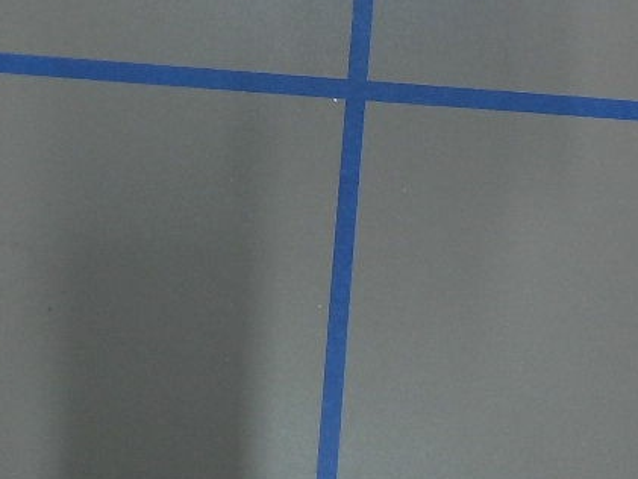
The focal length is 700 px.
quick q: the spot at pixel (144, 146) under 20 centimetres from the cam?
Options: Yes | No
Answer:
No
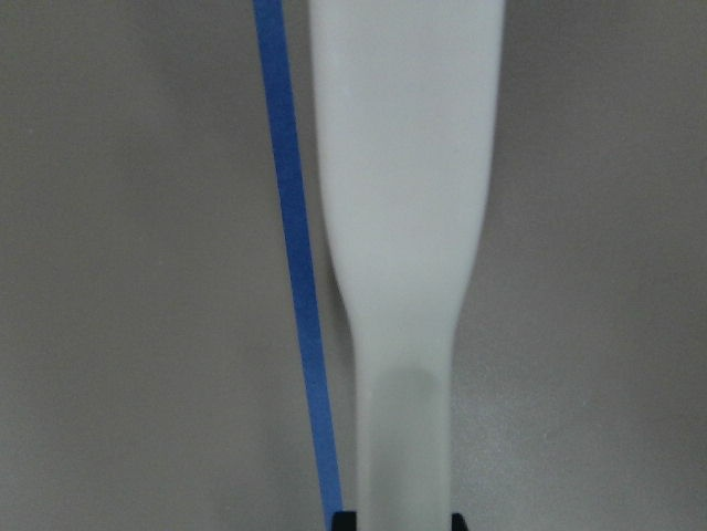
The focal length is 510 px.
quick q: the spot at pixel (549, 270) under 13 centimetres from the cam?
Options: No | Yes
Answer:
No
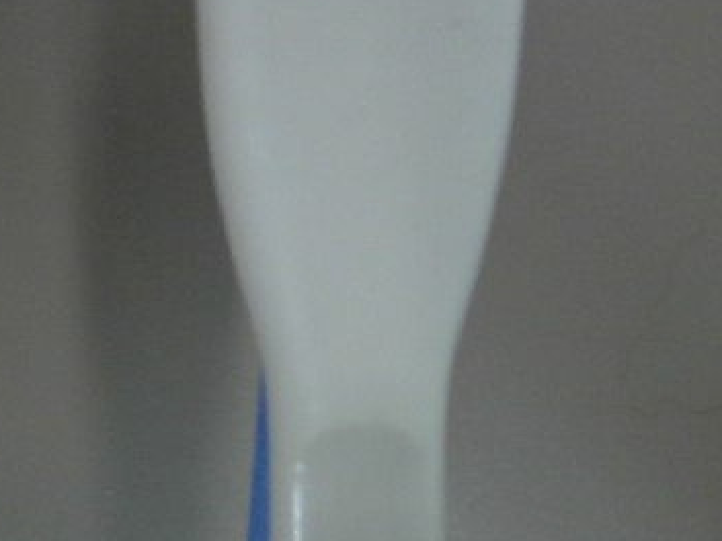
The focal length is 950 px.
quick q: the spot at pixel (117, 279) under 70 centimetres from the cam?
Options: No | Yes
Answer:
Yes
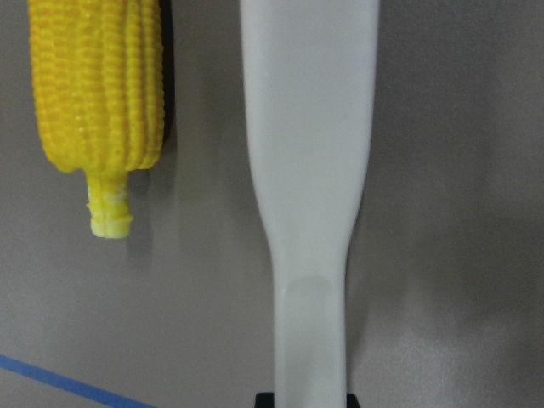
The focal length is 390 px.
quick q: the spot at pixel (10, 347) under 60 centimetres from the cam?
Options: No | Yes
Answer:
Yes
